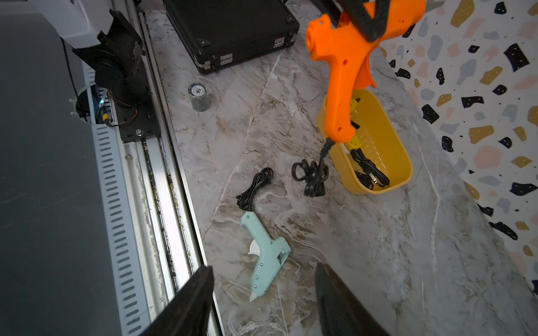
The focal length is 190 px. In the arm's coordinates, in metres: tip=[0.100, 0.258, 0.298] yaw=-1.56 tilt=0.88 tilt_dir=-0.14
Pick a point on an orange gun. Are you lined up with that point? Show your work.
Orange gun: at (342, 46)
Spot straight below the gripper: (238, 258)
Offset right in the picture ~ 0.068 m
Offset up in the picture ~ 0.168 m
Picture right, in the arm's axes = (cos(yaw), sin(yaw)) = (cos(-1.56), sin(-1.56)) = (0.011, -1.000)
Picture up, in the arm's axes = (-sin(yaw), cos(yaw)) = (1.000, 0.011)
Move = offset right * picture right + offset up * picture up = 0.068 * (0.011, -1.000) + 0.168 * (1.000, 0.011) = (0.169, -0.066) m
New position = tip + move = (0.100, 0.258) + (0.169, -0.066) = (0.269, 0.192) m
Distance to move = sqrt(0.169**2 + (-0.066)**2) = 0.181 m
Lined up (within 0.02 m)? 0.181 >= 0.02, so no
